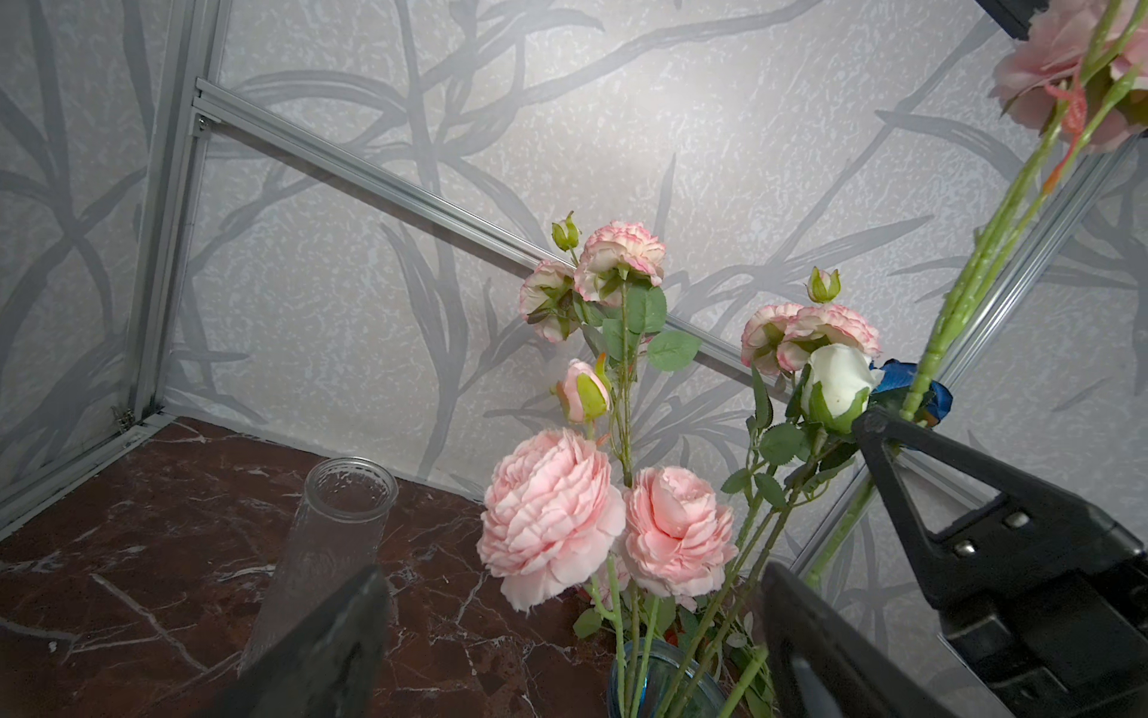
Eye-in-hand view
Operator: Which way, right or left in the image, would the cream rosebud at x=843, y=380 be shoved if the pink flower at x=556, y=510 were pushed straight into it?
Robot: right
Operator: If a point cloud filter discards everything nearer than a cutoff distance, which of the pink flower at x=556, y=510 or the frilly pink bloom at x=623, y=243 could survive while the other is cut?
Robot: the frilly pink bloom
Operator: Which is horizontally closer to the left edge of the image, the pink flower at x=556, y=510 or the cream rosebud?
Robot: the pink flower
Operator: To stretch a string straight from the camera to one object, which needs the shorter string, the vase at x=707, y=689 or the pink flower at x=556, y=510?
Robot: the pink flower
